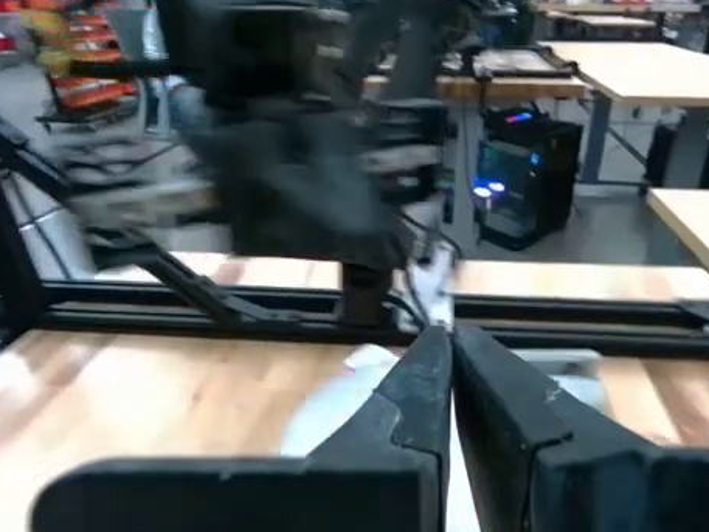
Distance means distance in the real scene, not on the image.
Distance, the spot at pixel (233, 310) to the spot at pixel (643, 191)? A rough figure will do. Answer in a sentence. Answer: The estimated distance from the spot at pixel (643, 191) to the spot at pixel (233, 310) is 263 cm.
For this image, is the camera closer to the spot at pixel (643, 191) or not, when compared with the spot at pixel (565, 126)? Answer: No.
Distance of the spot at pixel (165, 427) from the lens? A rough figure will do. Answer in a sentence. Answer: The distance between the camera and the spot at pixel (165, 427) comes out to 41 cm.
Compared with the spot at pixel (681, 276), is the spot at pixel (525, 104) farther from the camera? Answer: Yes.
